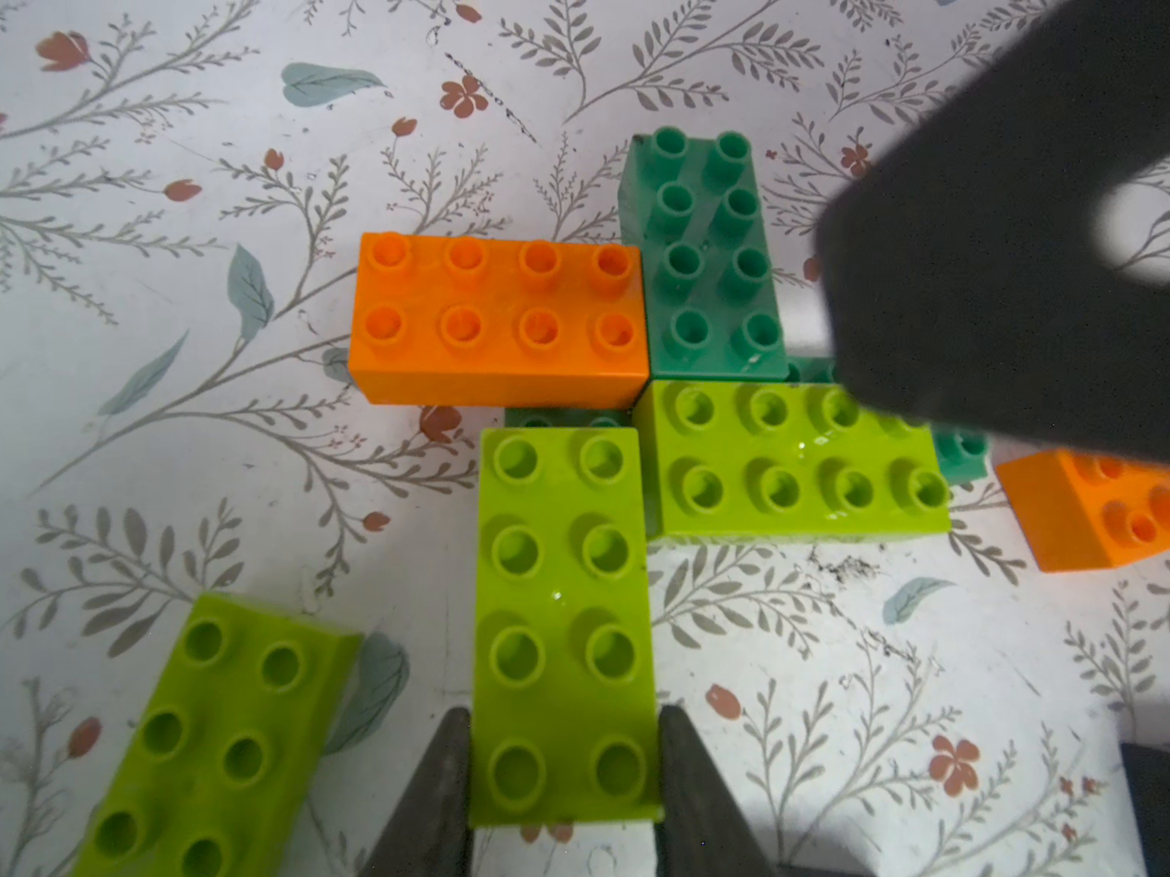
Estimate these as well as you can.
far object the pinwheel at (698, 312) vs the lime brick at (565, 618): pinwheel
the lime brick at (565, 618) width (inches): 1.2
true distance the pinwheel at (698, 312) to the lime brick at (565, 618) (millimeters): 68
